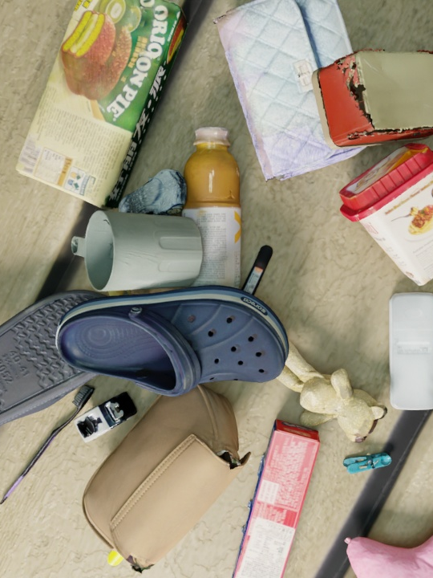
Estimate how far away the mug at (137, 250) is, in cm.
80.2
